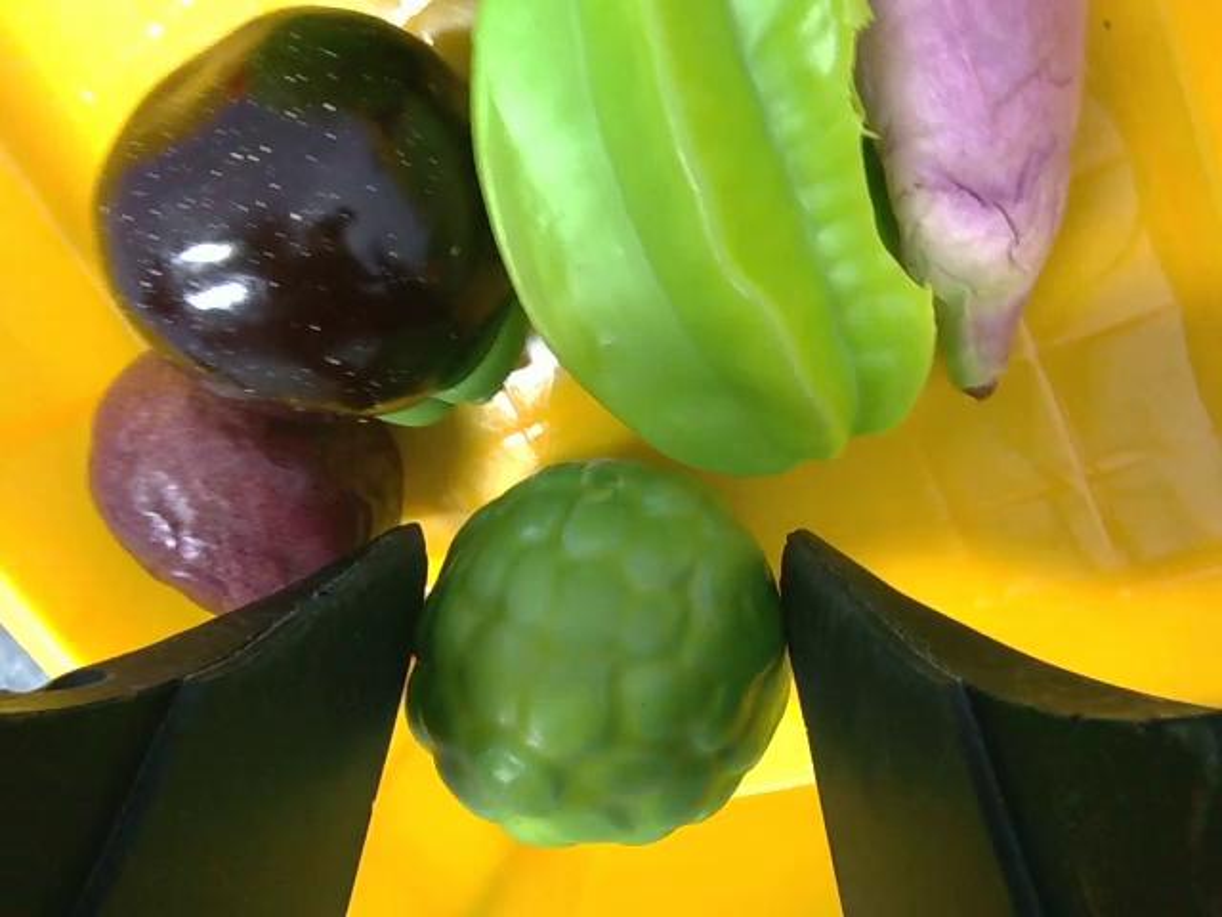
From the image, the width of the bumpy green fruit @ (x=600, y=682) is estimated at 6.3cm.
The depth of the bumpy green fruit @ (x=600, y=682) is 11.4cm.
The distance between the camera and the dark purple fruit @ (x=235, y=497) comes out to 13.9cm.
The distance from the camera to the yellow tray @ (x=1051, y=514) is 15.2cm.
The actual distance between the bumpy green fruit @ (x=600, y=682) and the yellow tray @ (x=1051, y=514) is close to 10.1cm.
